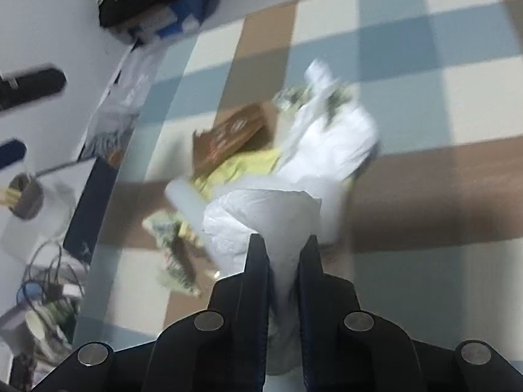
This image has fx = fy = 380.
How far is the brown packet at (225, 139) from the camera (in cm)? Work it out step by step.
Actual size ≈ 6.3 cm
Edges: (192, 157), (265, 119)
Size in the image = √((265 − 192)² + (157 − 119)²) = 82 px
Depth = focal length × actual size ÷ size in the image = 380 × 6.3 ÷ 82 = 29.2 cm
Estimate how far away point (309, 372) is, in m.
0.07
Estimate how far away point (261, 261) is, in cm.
10.4
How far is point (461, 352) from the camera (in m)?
0.07
